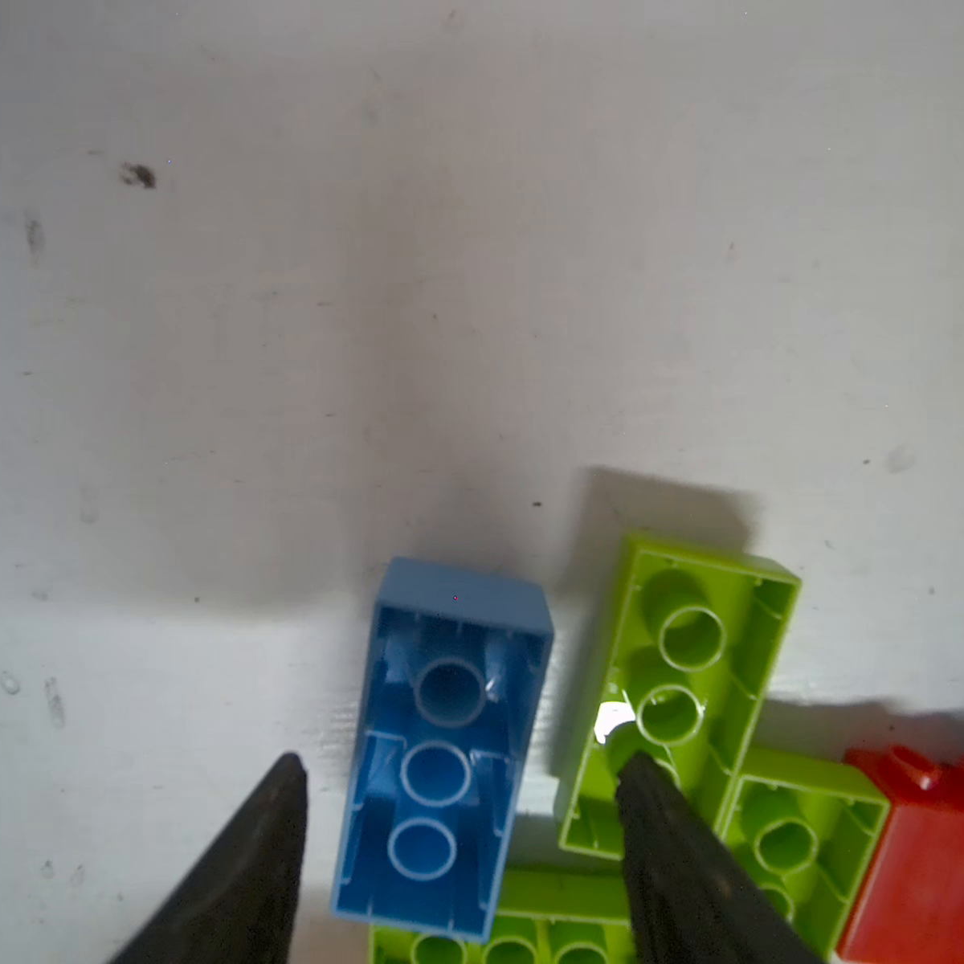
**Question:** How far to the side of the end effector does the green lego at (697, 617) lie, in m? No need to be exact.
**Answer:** right 0.05 m

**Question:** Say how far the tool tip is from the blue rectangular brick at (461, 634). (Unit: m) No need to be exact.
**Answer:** 0.02 m

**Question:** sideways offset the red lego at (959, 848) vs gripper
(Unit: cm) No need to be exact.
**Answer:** right 10 cm

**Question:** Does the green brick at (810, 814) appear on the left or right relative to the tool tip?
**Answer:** right

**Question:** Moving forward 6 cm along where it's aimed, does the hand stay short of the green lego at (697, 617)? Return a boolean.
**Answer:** false

